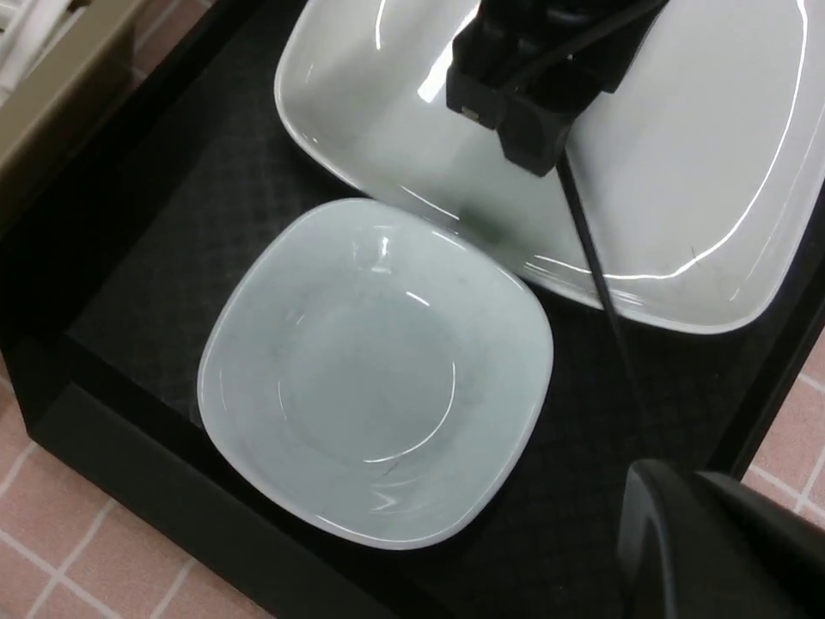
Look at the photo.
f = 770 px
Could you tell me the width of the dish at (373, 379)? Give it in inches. approximately 5.1 inches
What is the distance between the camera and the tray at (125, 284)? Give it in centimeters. approximately 33.2 centimeters
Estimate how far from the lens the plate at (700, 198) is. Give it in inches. approximately 14.0 inches
